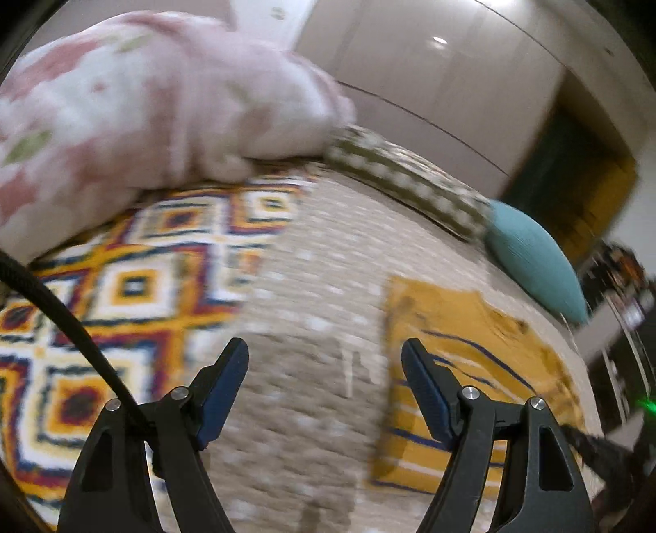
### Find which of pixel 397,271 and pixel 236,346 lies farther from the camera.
pixel 397,271

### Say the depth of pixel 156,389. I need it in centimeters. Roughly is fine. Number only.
14

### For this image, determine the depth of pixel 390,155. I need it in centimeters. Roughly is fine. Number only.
50

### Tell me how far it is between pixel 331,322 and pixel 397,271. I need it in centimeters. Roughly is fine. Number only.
15

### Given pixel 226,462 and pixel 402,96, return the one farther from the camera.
pixel 402,96

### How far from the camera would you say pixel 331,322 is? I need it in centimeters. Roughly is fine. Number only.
24

